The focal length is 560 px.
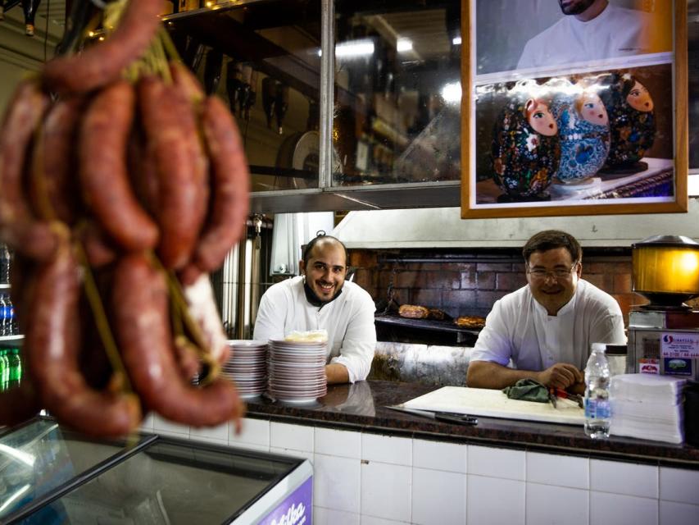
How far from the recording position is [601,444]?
6.64 ft

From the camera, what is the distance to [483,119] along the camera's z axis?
251cm

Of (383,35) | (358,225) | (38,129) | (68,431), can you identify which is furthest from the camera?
(358,225)

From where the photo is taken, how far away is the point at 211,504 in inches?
72.9

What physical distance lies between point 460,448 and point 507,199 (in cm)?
106

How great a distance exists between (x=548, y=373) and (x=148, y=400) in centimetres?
279

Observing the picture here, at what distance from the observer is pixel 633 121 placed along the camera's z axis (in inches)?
88.8

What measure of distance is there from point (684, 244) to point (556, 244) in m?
1.03

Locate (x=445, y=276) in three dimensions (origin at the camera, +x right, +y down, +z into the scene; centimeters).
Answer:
(113, 17, 654)

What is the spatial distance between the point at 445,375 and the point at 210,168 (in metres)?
4.96

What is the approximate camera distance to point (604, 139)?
7.55 ft

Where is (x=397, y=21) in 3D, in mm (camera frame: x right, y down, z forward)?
(257, -1275, 2964)

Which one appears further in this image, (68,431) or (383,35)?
(383,35)

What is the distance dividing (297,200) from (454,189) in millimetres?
932

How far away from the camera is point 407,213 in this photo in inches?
245

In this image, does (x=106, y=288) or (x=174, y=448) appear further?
(x=174, y=448)

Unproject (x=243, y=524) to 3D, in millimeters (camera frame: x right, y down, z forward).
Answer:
(-325, 805, 1729)

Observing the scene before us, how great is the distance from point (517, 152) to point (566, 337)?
172 centimetres

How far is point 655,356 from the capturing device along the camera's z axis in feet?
7.51

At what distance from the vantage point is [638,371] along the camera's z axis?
2308mm

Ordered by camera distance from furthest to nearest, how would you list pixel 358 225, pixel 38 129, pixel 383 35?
pixel 358 225 → pixel 383 35 → pixel 38 129

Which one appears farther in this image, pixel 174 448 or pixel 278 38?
pixel 278 38

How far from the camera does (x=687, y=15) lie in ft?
7.50
